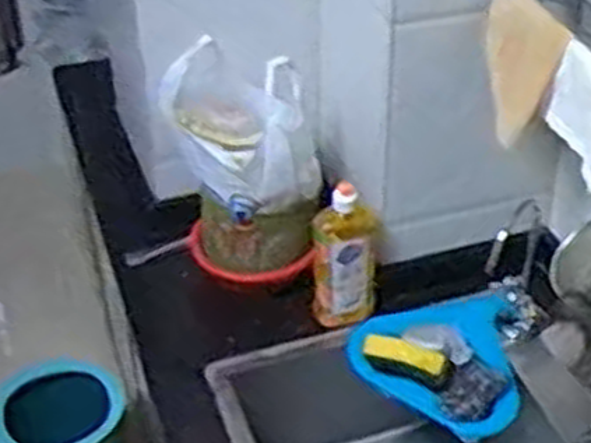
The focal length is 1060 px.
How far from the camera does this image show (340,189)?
129.4cm

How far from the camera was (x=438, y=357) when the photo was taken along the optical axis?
1.290 m

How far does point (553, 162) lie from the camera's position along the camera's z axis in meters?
1.376

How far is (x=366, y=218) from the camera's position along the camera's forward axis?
4.285 ft

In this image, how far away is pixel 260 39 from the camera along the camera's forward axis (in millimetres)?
1464

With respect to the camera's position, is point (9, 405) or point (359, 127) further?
point (9, 405)

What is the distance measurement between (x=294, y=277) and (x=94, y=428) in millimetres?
694

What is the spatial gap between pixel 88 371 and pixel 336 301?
2.582 feet

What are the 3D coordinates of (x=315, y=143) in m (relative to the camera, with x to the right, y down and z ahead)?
(0.025, -0.100, 1.360)

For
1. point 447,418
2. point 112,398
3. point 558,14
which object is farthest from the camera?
point 112,398

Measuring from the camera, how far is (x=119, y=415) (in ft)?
6.410

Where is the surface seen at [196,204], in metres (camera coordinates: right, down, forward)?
(-0.139, -0.024, 1.515)

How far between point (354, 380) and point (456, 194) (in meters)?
0.282

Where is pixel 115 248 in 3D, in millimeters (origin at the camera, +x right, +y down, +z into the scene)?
(-259, 38, 1562)

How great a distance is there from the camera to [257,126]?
1325mm

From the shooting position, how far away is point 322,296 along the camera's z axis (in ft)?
4.401

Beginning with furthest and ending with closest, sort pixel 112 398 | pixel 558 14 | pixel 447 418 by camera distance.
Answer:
pixel 112 398 → pixel 447 418 → pixel 558 14

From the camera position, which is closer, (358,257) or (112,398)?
(358,257)

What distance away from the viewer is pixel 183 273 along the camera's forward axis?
1.490 meters

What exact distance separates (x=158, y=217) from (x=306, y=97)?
1.138 feet

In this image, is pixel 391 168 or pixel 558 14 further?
pixel 391 168

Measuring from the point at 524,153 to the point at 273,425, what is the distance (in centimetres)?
49.4

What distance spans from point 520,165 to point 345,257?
27.4 cm
